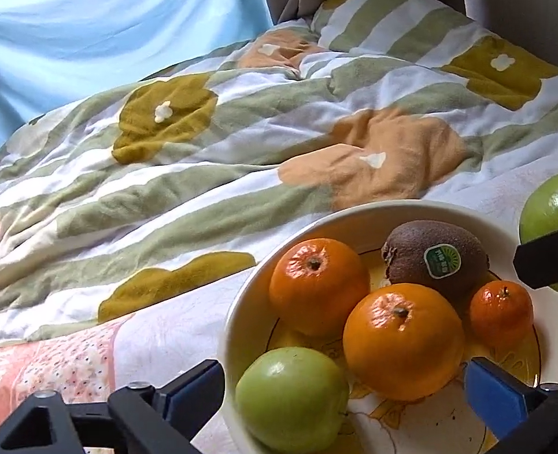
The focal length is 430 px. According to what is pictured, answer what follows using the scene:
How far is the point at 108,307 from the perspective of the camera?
599mm

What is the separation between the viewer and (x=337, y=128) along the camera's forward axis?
710 millimetres

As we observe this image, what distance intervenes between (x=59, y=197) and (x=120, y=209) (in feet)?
0.673

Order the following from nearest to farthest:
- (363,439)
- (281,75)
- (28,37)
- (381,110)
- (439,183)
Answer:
1. (363,439)
2. (439,183)
3. (381,110)
4. (281,75)
5. (28,37)

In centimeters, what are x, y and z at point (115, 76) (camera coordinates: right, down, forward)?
(-55.1, -50.1, 130.2)

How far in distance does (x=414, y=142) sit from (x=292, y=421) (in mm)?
529

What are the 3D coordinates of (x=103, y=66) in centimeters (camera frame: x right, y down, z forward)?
(-59.0, -53.0, 127.7)

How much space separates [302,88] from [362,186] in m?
0.267

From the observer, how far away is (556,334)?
190 mm

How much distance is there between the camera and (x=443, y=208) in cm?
25.9

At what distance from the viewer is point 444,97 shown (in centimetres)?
66.8

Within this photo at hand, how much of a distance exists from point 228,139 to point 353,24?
0.479m

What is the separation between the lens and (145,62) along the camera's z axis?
4.278 feet

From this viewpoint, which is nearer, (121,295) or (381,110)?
(121,295)

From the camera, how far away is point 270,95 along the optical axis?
759mm

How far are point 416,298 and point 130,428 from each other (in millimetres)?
153

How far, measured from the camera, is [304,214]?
0.590 meters

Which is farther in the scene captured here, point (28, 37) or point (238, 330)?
point (28, 37)

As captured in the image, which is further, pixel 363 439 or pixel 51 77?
pixel 51 77

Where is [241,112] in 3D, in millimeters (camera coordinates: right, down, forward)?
(-71, -206, 759)

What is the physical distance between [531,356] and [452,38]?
83.2cm

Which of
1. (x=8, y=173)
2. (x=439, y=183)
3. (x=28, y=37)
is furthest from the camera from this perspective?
(x=28, y=37)

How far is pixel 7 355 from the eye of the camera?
0.352 meters
